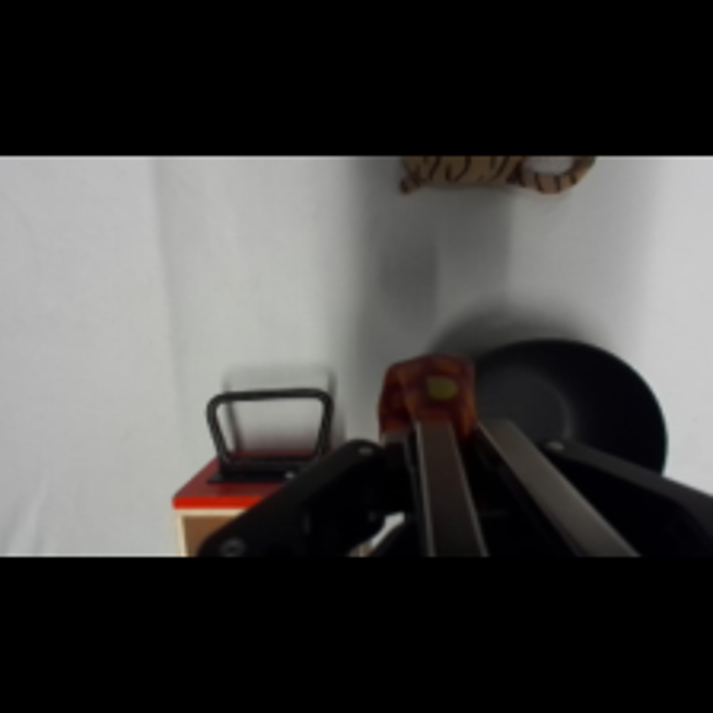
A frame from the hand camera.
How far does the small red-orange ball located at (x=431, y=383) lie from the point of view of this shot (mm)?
141

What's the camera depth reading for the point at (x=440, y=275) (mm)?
316

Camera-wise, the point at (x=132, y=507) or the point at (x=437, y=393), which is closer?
point at (x=437, y=393)

